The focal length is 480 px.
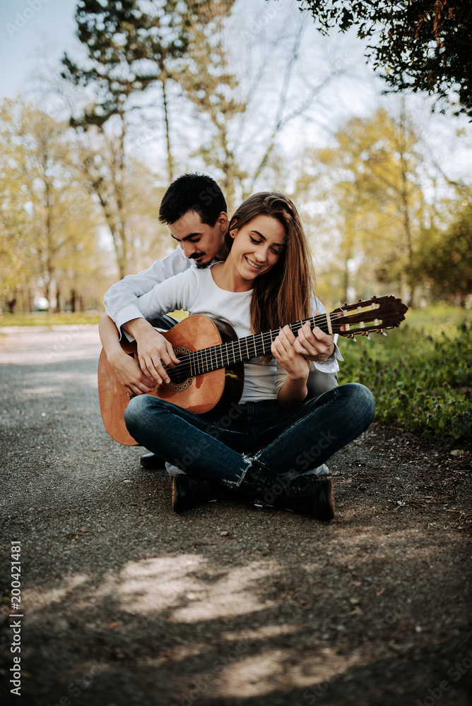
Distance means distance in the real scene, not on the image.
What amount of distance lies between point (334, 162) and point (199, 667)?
17.5m

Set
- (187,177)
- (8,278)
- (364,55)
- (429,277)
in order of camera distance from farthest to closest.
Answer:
(8,278), (429,277), (187,177), (364,55)

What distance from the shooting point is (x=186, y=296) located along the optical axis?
2912mm

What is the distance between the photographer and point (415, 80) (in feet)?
9.70

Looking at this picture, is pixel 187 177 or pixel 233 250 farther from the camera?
pixel 187 177

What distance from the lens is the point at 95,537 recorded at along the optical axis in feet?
6.91

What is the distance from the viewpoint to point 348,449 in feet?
11.3

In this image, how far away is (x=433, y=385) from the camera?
170 inches

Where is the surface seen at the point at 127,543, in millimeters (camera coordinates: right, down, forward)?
(-463, 817, 2039)

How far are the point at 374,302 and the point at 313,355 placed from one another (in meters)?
0.39

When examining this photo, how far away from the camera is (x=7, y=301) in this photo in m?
30.7

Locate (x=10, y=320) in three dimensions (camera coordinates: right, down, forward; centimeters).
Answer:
(-902, -129, 1912)

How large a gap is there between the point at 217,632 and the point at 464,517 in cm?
135

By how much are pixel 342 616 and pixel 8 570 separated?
1244 millimetres

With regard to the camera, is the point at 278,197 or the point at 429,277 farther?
the point at 429,277

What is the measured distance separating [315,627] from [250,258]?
70.9 inches

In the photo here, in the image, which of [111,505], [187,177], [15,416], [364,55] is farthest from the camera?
[15,416]

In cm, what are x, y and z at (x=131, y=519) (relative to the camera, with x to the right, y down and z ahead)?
(-50, 80, 229)

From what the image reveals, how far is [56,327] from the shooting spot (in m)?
16.4

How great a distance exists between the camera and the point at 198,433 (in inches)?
91.7

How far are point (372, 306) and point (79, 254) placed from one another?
78.1 ft

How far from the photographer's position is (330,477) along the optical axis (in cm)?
286

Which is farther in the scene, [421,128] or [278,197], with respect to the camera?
[421,128]
